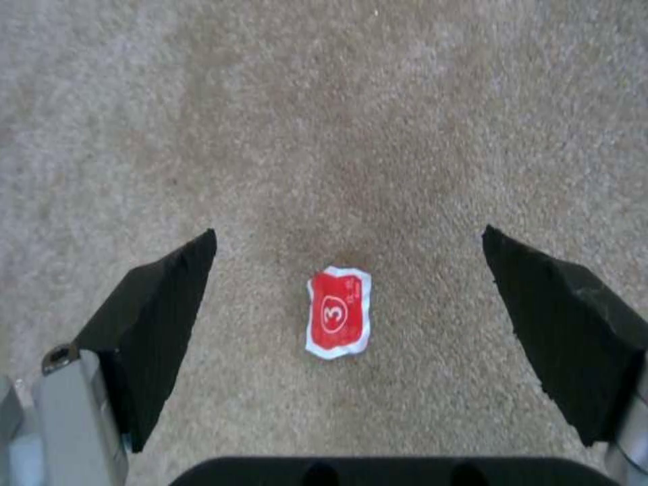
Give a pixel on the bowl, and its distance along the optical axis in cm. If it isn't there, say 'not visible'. not visible
